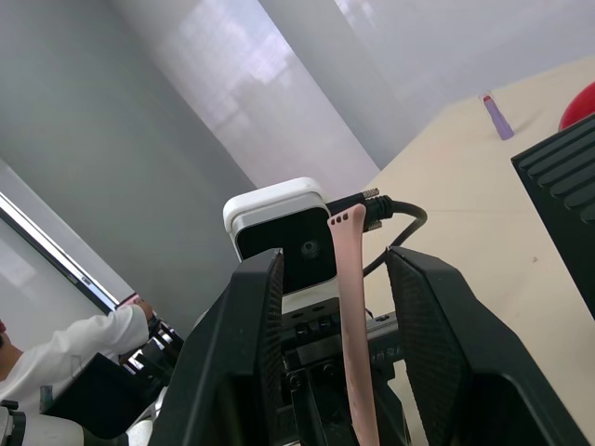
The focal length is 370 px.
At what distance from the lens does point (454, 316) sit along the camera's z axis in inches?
2.54

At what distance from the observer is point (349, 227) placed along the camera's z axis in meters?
0.113

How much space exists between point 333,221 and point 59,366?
1.153 meters

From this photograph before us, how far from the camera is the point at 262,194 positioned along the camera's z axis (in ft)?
0.519

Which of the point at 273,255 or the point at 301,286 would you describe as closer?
the point at 273,255

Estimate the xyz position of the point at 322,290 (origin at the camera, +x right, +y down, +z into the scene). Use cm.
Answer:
(1.1, 3.3, 17.0)

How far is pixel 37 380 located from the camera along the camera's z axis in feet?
3.151

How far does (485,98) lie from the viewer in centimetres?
52.6

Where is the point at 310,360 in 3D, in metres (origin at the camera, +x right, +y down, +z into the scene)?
(0.005, 0.059, 0.152)

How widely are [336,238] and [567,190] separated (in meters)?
0.104

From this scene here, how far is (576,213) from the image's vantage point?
15.1cm

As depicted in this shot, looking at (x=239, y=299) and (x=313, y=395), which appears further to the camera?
(x=313, y=395)

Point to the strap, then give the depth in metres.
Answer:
[351,298], 0.110 metres

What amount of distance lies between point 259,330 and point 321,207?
0.096 m

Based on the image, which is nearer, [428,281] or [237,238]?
[428,281]

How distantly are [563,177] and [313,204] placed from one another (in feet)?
0.335

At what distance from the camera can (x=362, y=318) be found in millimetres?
109

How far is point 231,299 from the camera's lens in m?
0.069
